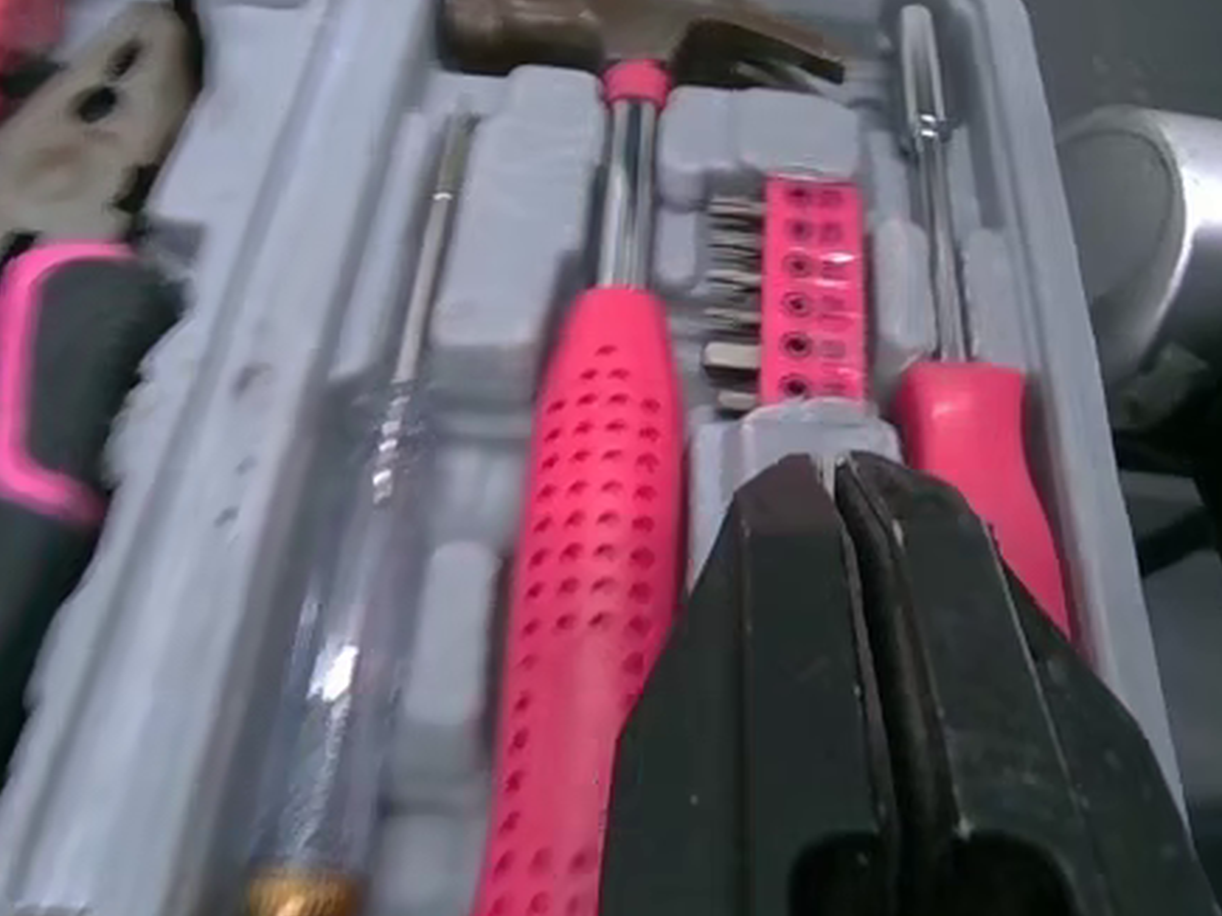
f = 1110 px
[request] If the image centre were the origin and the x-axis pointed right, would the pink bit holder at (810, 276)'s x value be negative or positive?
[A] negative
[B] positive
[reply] B
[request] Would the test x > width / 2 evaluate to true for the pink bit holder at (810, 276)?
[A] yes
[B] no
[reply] A
